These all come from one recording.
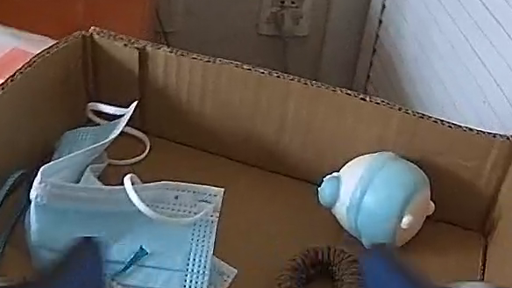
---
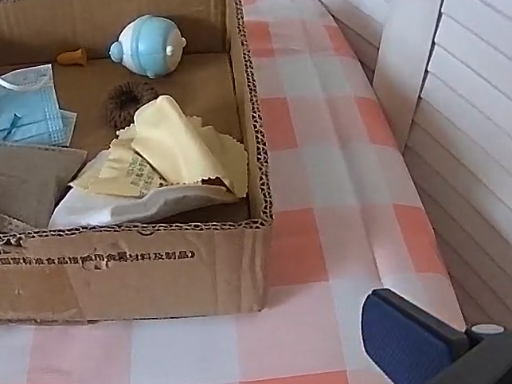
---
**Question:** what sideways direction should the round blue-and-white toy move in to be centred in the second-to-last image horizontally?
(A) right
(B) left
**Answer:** B

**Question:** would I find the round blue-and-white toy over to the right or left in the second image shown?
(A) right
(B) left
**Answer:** B

